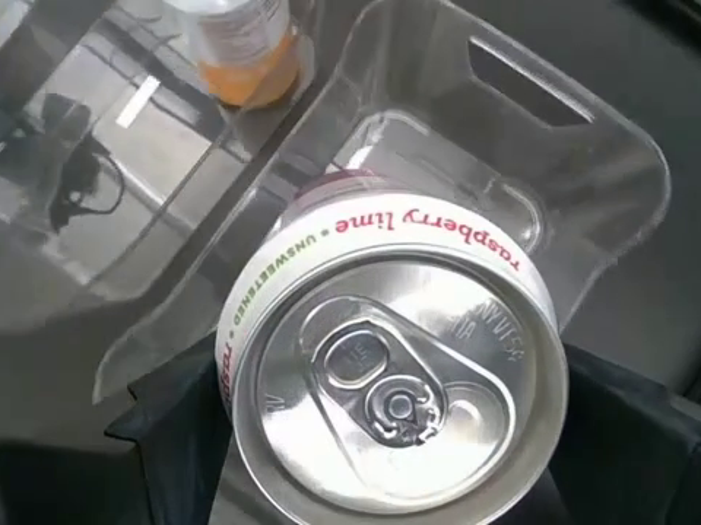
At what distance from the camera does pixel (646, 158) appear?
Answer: around 35.4 cm
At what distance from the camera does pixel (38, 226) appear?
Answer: around 31.7 cm
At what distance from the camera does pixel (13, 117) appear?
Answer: around 32.3 cm
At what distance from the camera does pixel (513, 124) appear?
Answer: around 34.2 cm
